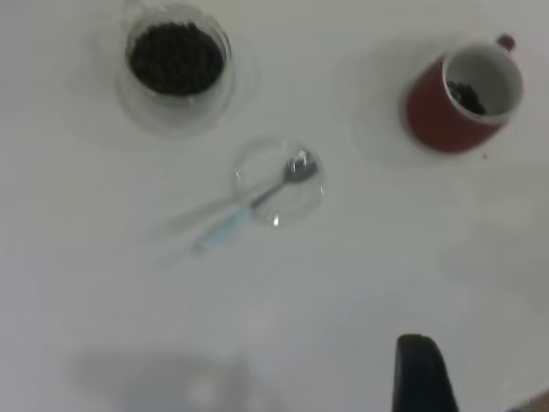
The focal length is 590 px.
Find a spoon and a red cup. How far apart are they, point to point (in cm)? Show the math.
Spoon: pixel (302, 168), depth ≈ 57.1 cm
Red cup: pixel (442, 124), depth ≈ 53.5 cm
Offset in the image plane ≈ 13.1 cm
Depth offset = 57.1 − 53.5 = 3.6 cm
Total distance = √(offset in the image plane² + depth offset²) = √(13.1² + 3.6²) = 13.6 cm
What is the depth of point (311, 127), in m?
0.583
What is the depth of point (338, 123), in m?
0.590
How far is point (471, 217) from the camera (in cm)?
60.0
